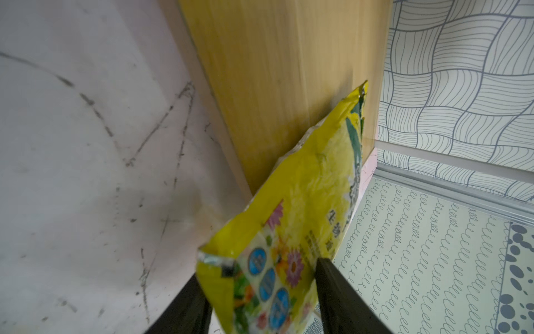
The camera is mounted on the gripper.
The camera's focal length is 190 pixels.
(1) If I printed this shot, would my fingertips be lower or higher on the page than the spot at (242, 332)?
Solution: In the shot, the fingertips appear higher than the spot at (242, 332).
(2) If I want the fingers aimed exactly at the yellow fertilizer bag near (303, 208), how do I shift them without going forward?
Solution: The move is 18 millimetres right and 31 millimetres up.
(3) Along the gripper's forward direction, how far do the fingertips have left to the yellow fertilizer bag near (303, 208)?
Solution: 7 millimetres from the fingertips.
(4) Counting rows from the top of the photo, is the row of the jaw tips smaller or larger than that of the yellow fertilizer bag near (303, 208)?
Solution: The row number is larger for the jaw tips.
